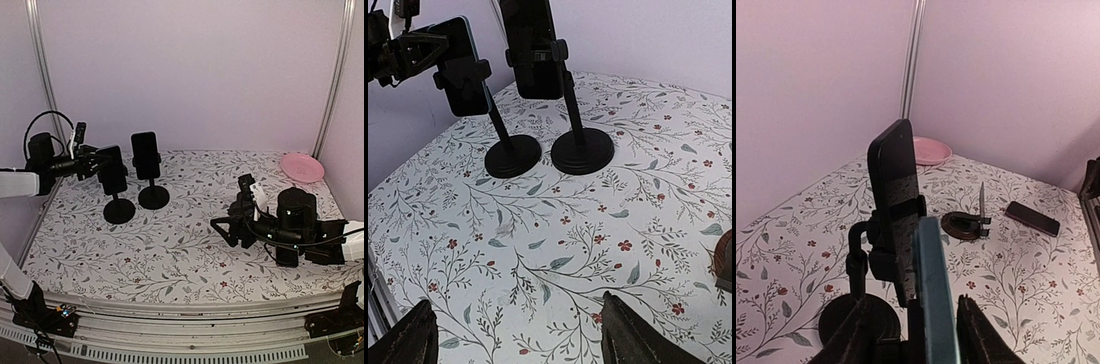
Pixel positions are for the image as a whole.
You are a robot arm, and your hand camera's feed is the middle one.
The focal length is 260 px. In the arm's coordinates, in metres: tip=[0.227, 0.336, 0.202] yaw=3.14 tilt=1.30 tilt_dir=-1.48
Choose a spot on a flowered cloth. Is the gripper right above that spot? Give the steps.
Flowered cloth: pixel (518, 333)
Going straight down, the gripper lands at: (578, 363)
Error right in the picture ~ -0.064 m
Error up in the picture ~ 0.043 m
Picture right, in the arm's axes = (cos(yaw), sin(yaw)) = (cos(3.14), sin(3.14)) = (-1.000, 0.002)
Picture up, in the arm's axes = (-sin(yaw), cos(yaw)) = (-0.002, -1.000)
Move = error right * picture right + error up * picture up = -0.064 * (-1.000, 0.002) + 0.043 * (-0.002, -1.000) = (0.064, -0.043) m
Goal = tip + move = (0.227, 0.336) + (0.064, -0.043) = (0.291, 0.293) m
Length of the move = sqrt(0.064**2 + (-0.043)**2) = 0.077 m
Lined up (within 0.02 m)? 0.077 >= 0.02, so no
